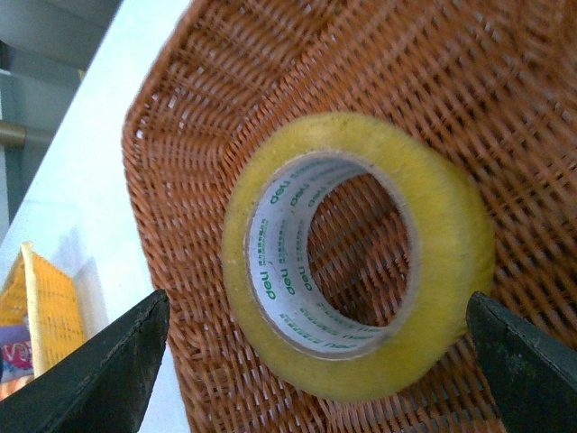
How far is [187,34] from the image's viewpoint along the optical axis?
206 mm

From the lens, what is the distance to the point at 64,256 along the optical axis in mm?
493

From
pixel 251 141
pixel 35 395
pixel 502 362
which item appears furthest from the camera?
pixel 251 141

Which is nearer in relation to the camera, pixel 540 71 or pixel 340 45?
pixel 540 71

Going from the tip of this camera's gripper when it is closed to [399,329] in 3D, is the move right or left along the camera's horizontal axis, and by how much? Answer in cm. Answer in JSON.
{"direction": "right", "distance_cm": 2.9}

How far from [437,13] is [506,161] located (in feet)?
0.258

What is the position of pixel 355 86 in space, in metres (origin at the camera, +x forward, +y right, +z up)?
(0.195, 0.037, 0.073)

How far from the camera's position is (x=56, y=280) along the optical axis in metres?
0.430

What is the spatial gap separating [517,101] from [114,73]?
0.437 meters

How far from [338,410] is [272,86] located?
0.197 meters

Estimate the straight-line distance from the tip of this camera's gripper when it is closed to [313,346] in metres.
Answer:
0.053

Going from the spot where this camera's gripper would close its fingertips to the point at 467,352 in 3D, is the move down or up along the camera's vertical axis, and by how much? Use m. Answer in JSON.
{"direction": "down", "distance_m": 0.033}

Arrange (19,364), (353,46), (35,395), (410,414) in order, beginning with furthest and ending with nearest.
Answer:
(19,364)
(353,46)
(410,414)
(35,395)

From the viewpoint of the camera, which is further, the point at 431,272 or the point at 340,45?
the point at 340,45

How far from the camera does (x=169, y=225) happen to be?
0.739ft

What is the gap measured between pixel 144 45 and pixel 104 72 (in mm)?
102

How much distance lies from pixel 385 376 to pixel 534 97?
122mm

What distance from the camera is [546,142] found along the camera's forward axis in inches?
5.43

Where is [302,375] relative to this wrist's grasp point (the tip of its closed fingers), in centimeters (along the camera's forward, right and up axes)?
(4.2, -0.2, -3.9)

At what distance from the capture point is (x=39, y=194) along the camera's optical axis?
590mm

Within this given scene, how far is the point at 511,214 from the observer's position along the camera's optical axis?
14.4 cm

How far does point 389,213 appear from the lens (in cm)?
17.7

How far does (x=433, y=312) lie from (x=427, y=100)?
0.339 ft

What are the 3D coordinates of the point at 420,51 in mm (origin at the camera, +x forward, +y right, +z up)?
(171, 64, 81)

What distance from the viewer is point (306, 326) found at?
16.2 cm

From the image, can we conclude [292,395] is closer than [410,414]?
No

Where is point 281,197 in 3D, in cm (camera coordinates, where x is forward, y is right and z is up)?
(17.0, -0.3, 1.1)
